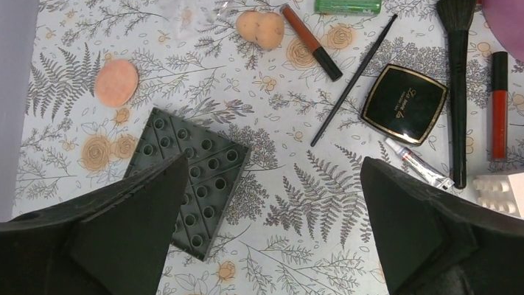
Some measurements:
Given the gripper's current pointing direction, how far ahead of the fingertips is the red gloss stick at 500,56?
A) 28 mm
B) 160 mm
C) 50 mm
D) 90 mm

B

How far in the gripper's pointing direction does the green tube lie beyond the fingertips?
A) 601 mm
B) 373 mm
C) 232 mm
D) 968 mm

C

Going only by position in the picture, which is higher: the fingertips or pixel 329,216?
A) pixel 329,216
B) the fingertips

B

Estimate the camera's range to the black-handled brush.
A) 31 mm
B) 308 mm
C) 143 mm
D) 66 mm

B

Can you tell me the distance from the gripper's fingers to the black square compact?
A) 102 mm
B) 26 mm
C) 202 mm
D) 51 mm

C

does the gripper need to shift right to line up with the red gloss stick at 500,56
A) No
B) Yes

B

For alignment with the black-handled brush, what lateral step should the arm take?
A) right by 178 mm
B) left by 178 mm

A

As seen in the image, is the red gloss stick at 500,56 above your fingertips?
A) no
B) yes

B

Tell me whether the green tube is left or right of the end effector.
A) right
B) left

A

